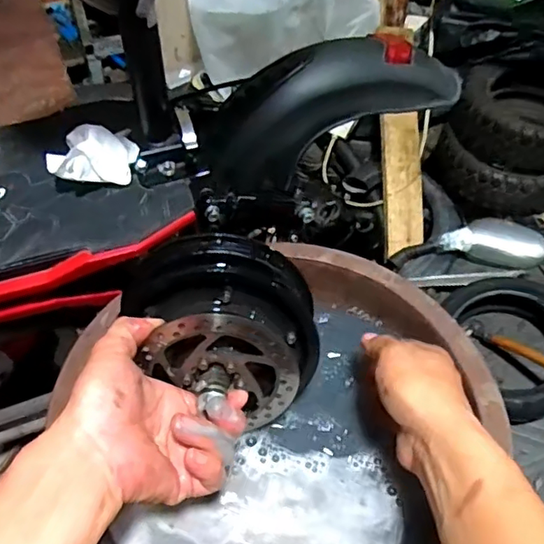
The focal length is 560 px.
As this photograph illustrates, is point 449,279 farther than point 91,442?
Yes

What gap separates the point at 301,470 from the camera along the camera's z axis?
1.582ft

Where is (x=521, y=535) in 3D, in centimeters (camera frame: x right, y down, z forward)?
(14.0, 14.9, 31.6)

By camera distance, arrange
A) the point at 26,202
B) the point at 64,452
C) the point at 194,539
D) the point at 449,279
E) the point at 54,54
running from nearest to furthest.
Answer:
the point at 64,452 < the point at 194,539 < the point at 26,202 < the point at 54,54 < the point at 449,279

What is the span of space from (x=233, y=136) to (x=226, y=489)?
1.156ft

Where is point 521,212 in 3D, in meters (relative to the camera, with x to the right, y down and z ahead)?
(0.458, -0.105, 1.093)

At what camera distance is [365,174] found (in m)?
1.093

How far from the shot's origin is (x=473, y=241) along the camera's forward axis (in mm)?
1023

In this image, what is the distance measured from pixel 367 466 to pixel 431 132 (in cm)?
85.1

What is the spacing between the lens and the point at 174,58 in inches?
47.93

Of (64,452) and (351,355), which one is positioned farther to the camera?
(351,355)

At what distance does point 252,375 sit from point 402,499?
0.167 m

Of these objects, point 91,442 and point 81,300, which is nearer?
point 91,442

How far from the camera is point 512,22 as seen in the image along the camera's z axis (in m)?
1.061

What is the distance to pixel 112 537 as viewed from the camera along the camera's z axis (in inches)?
16.80

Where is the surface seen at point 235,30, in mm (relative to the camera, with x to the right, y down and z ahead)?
(-72, -447, 1076)

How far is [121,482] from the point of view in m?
0.330

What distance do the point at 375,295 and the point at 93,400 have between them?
0.320 metres

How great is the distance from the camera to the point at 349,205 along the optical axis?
3.552 ft

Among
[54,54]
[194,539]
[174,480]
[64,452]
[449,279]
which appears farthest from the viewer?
[449,279]

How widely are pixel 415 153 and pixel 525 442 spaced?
54.2cm

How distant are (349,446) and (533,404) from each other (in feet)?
1.530

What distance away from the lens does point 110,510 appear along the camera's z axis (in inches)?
12.84
